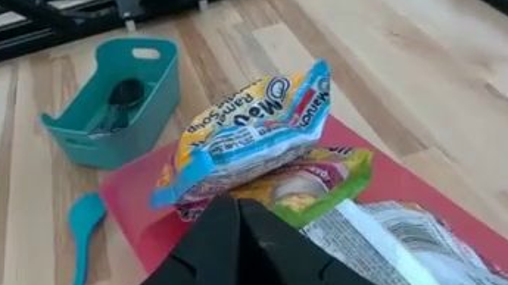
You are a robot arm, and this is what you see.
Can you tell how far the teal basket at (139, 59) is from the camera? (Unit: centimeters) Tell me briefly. Maybe 54.7 cm.
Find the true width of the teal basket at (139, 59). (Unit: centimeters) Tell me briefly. Around 16.7 cm across.
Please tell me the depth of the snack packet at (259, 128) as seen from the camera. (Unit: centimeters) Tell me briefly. Somewhere near 31.0 cm.
